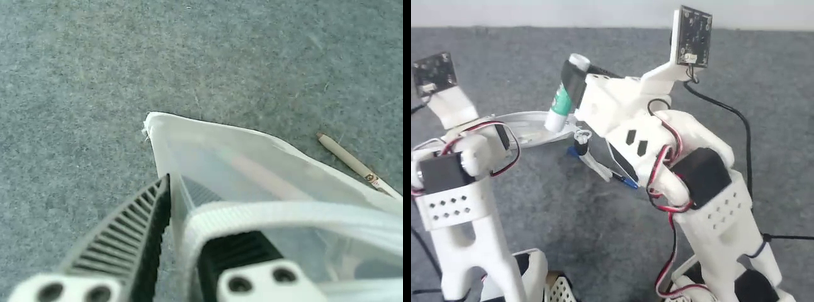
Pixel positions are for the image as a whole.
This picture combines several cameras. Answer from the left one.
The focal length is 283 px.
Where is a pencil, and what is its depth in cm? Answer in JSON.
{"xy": [352, 165], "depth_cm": 28.6}
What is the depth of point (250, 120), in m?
0.291
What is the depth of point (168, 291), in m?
0.258
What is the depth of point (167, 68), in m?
0.293
